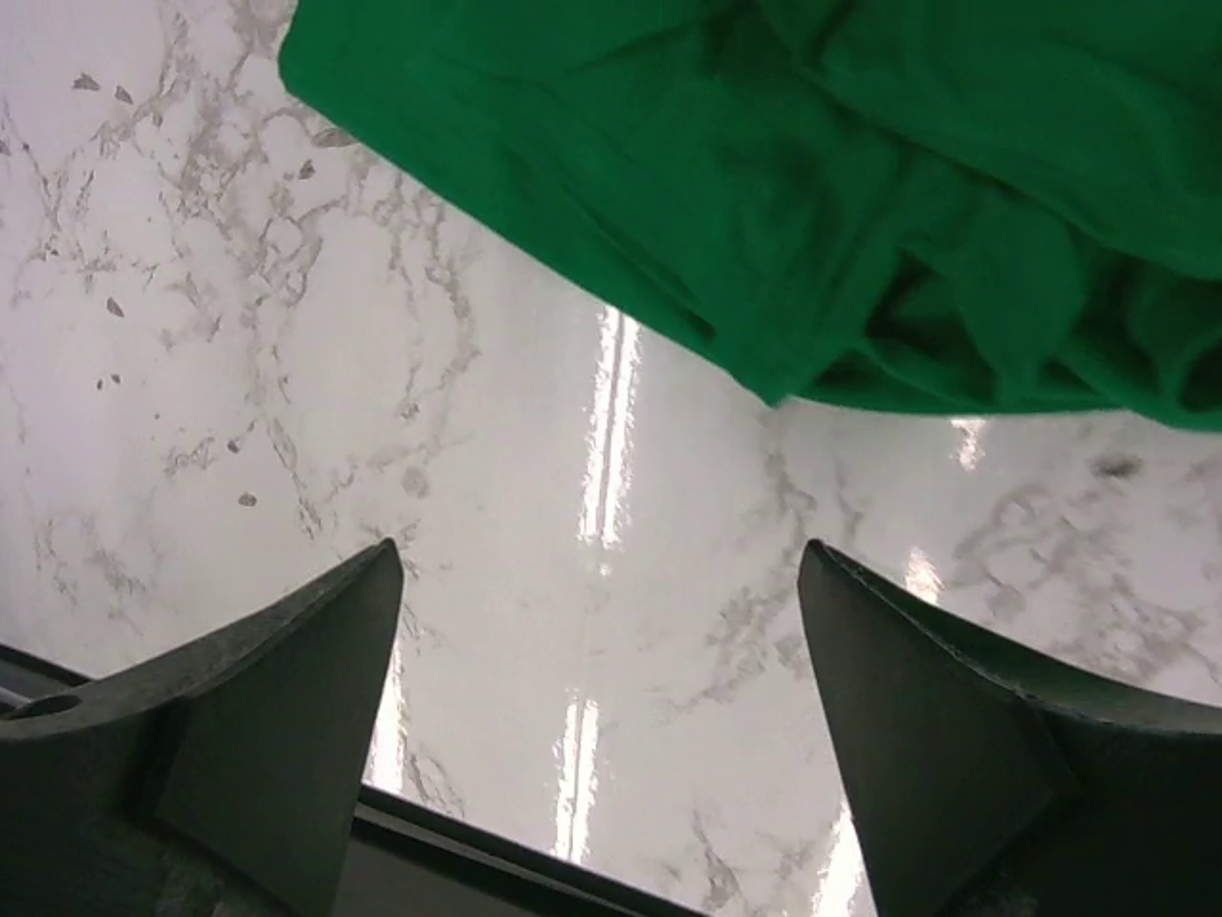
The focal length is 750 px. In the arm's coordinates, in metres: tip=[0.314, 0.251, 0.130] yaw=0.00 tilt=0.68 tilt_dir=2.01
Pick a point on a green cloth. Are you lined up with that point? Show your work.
Green cloth: at (888, 205)
Going straight down, the gripper lands at: (712, 436)
Offset right in the image ~ 0.051 m
Offset up in the image ~ 0.072 m
Image right, in the arm's axes = (cos(yaw), sin(yaw)) = (cos(0.00), sin(0.00)) = (1.000, 0.000)
Image up, in the arm's axes = (-sin(yaw), cos(yaw)) = (0.000, 1.000)
Move = offset right * image right + offset up * image up = 0.051 * (1.000, 0.000) + 0.072 * (0.000, 1.000) = (0.051, 0.072) m
Goal = tip + move = (0.314, 0.251) + (0.051, 0.072) = (0.365, 0.323) m
Distance to move = sqrt(0.051**2 + 0.072**2) = 0.088 m
Lined up (within 0.02 m)? 0.088 >= 0.02, so no
